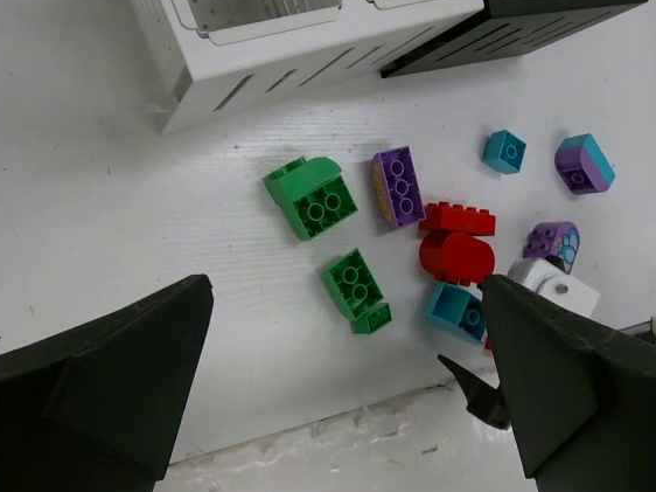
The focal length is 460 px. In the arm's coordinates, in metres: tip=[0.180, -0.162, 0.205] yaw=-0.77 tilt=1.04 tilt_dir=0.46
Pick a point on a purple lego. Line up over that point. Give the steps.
Purple lego: pixel (393, 172)
Going straight down, the gripper lands at: (215, 272)
Error right in the image ≈ 0.143 m
Error up in the image ≈ 0.083 m
Image right, in the arm's axes = (cos(yaw), sin(yaw)) = (cos(-0.77), sin(-0.77)) = (0.718, -0.696)
Image up, in the arm's axes = (-sin(yaw), cos(yaw)) = (0.696, 0.718)
Move = error right × image right + error up × image up = 0.143 × (0.718, -0.696) + 0.083 × (0.696, 0.718) = (0.160, -0.040) m
Goal = tip + move = (0.180, -0.162) + (0.160, -0.040) = (0.340, -0.202) m
Length of the move = √(0.160² + (-0.040)²) = 0.165 m
Lined up before moving (within 0.02 m)? 0.165 ≥ 0.02, so no
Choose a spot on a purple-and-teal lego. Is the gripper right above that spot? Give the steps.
Purple-and-teal lego: pixel (585, 170)
Going straight down, the gripper lands at: (215, 272)
Error right in the image ≈ 0.373 m
Error up in the image ≈ 0.102 m
Image right, in the arm's axes = (cos(yaw), sin(yaw)) = (cos(-0.77), sin(-0.77)) = (0.718, -0.696)
Image up, in the arm's axes = (-sin(yaw), cos(yaw)) = (0.696, 0.718)
Move = error right × image right + error up × image up = 0.373 × (0.718, -0.696) + 0.102 × (0.696, 0.718) = (0.339, -0.186) m
Goal = tip + move = (0.180, -0.162) + (0.339, -0.186) = (0.519, -0.348) m
Length of the move = √(0.339² + (-0.186)²) = 0.387 m
Lined up (within 0.02 m)? 0.387 ≥ 0.02, so no
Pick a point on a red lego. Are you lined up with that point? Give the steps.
Red lego: pixel (445, 216)
Going straight down, the gripper lands at: (215, 272)
Error right in the image ≈ 0.182 m
Error up in the image ≈ 0.045 m
Image right, in the arm's axes = (cos(yaw), sin(yaw)) = (cos(-0.77), sin(-0.77)) = (0.718, -0.696)
Image up, in the arm's axes = (-sin(yaw), cos(yaw)) = (0.696, 0.718)
Move = error right × image right + error up × image up = 0.182 × (0.718, -0.696) + 0.045 × (0.696, 0.718) = (0.162, -0.094) m
Goal = tip + move = (0.180, -0.162) + (0.162, -0.094) = (0.342, -0.256) m
Length of the move = √(0.162² + (-0.094)²) = 0.187 m
Lined up (within 0.02 m)? 0.187 ≥ 0.02, so no
